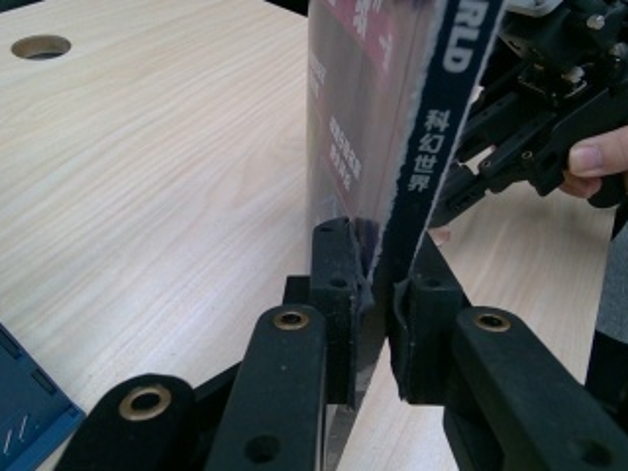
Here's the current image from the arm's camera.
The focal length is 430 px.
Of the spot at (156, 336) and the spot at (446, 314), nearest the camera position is the spot at (446, 314).
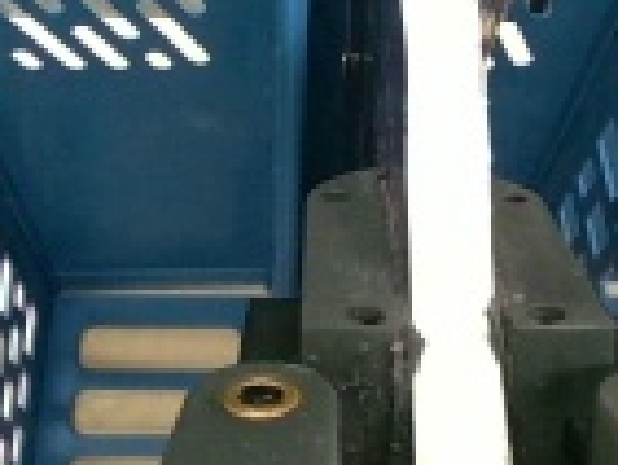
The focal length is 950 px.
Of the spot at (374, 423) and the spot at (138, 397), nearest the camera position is the spot at (374, 423).
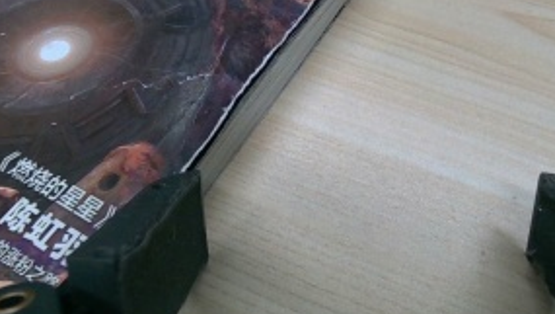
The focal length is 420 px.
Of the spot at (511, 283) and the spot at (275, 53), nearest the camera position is the spot at (511, 283).
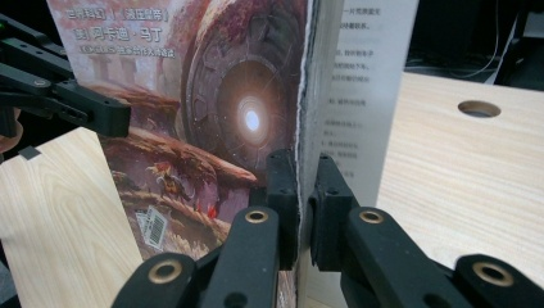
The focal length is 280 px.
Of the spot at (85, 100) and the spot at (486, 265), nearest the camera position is the spot at (486, 265).
